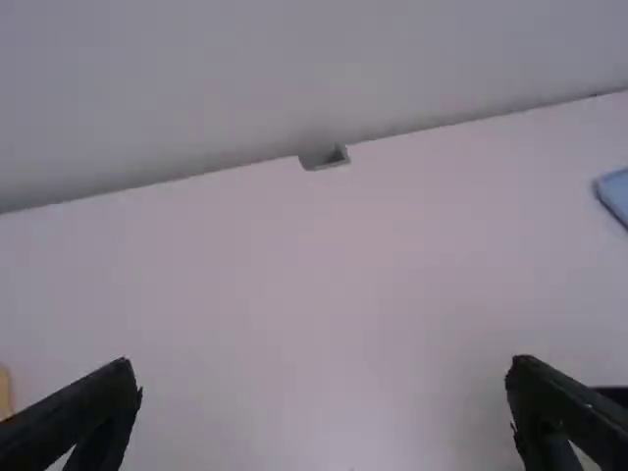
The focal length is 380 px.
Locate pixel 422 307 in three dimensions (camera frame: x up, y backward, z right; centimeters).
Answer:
(-7.2, -40.6, 10.6)

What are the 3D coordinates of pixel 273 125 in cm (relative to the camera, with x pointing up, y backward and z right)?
(14.1, -47.3, -6.1)

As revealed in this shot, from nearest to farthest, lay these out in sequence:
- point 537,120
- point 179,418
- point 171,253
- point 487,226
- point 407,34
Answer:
point 179,418, point 171,253, point 407,34, point 487,226, point 537,120

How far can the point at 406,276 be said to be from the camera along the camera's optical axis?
1.390ft

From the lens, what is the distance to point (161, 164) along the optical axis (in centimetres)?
45.4

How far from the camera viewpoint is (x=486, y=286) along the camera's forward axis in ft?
1.415

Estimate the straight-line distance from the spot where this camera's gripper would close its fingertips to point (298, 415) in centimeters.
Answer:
26.6

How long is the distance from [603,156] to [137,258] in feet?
2.219

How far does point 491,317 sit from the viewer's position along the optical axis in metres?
0.411

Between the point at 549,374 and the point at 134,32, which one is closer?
the point at 549,374

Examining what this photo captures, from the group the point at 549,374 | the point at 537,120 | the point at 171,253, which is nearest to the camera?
the point at 549,374

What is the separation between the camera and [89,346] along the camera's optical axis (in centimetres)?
33.7

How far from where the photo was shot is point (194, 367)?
0.341m

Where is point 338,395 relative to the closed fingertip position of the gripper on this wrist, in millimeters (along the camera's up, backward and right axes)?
(-107, -250, 14)

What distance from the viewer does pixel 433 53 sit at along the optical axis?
0.478m

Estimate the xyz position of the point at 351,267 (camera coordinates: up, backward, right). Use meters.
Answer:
(-0.031, -0.419, 0.032)

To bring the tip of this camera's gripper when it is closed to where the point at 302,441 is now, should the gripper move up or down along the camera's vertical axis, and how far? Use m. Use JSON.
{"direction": "down", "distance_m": 0.136}

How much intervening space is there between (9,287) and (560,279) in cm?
58.4

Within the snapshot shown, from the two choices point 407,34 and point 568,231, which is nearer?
point 407,34

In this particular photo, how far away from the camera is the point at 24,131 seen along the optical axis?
359 millimetres

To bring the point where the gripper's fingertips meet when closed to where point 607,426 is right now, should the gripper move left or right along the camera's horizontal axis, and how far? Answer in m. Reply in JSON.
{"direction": "right", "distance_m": 0.047}

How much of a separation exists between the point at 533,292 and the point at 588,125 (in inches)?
14.87

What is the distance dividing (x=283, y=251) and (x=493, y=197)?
11.51 inches

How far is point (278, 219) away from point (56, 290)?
22.9cm

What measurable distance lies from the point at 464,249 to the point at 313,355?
0.732 ft

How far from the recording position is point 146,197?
0.431 meters

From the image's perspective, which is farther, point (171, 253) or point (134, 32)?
point (171, 253)
